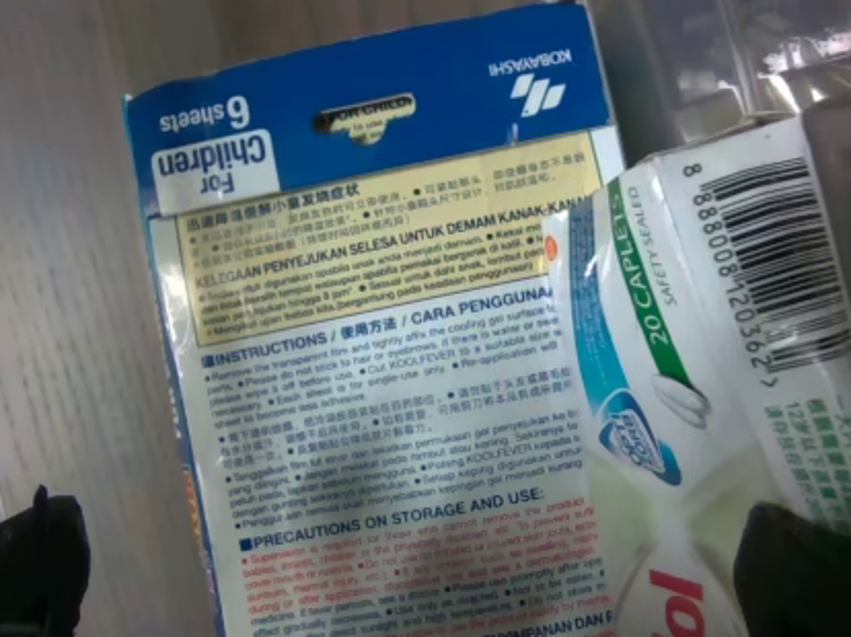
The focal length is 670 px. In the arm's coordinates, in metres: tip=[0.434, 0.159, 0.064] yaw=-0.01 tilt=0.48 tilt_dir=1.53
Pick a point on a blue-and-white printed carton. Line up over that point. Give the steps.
Blue-and-white printed carton: at (356, 397)
Where the gripper would land: (407, 494)
Offset right in the picture ≈ -0.010 m
Offset up in the picture ≈ 0.019 m
Picture right, in the arm's axes = (cos(yaw), sin(yaw)) = (cos(-0.01), sin(-0.01)) = (1.000, -0.010)
Picture up, in the arm's axes = (-sin(yaw), cos(yaw)) = (0.010, 1.000)
Move = offset right × picture right + offset up × picture up = -0.010 × (1.000, -0.010) + 0.019 × (0.010, 1.000) = (-0.010, 0.019) m
New position = tip + move = (0.434, 0.159) + (-0.010, 0.019) = (0.424, 0.178) m
Distance to move = √((-0.010)² + 0.019²) = 0.021 m
Lined up before the move (within 0.02 m)? 0.021 ≥ 0.02, so no
